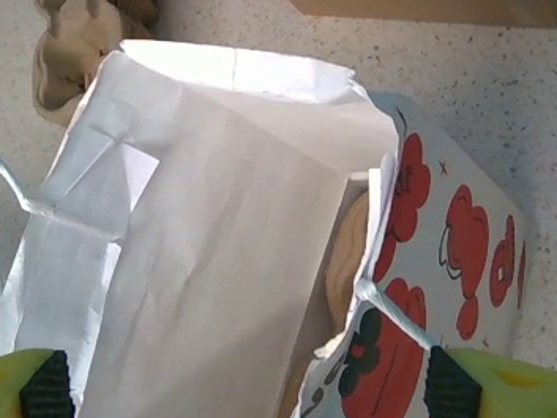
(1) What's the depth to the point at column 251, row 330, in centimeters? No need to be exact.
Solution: 36 cm.
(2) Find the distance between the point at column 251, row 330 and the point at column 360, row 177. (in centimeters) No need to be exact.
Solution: About 12 cm, straight-line.
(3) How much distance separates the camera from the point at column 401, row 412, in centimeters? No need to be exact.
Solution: Looks like 23 cm.
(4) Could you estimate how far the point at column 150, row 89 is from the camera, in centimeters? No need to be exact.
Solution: The depth is 26 cm.
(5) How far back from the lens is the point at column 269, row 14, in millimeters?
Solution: About 544 mm.
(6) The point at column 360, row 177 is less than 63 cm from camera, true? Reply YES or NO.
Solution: YES
